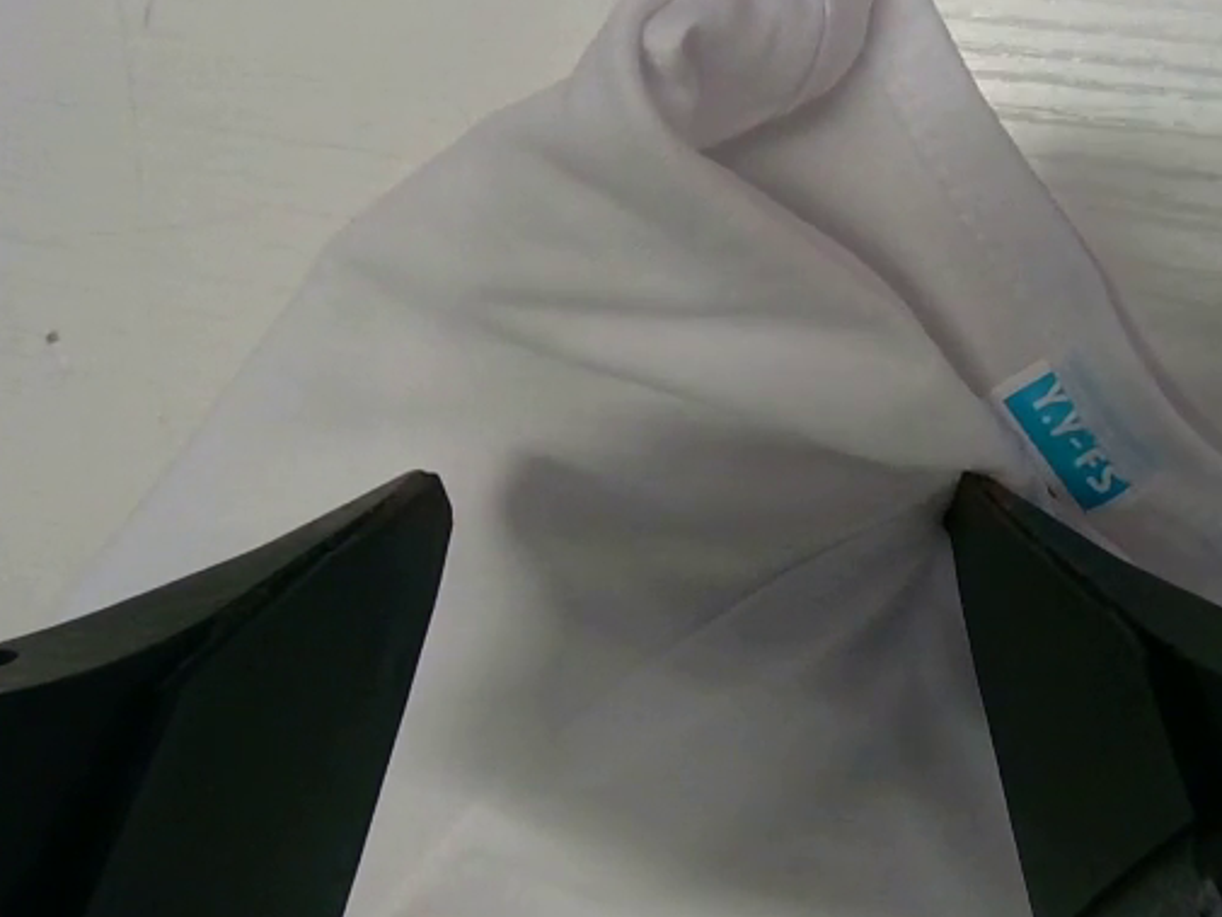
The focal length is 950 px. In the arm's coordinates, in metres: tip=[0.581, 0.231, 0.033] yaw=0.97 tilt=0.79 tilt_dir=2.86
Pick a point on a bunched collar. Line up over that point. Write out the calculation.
Bunched collar: at (763, 39)
Where the gripper would land: (703, 493)
Gap right in the picture ≈ 0.010 m
Gap up in the picture ≈ 0.069 m
Picture right, in the arm's axes = (cos(yaw), sin(yaw)) = (cos(0.97), sin(0.97)) = (0.565, 0.825)
Picture up, in the arm's axes = (-sin(yaw), cos(yaw)) = (-0.825, 0.565)
Move = gap right × picture right + gap up × picture up = 0.010 × (0.565, 0.825) + 0.069 × (-0.825, 0.565) = (-0.051, 0.047) m
Goal = tip + move = (0.581, 0.231) + (-0.051, 0.047) = (0.530, 0.278) m
Length of the move = √((-0.051)² + 0.047²) = 0.069 m
Lined up before the move (within 0.02 m)? 0.069 ≥ 0.02, so no
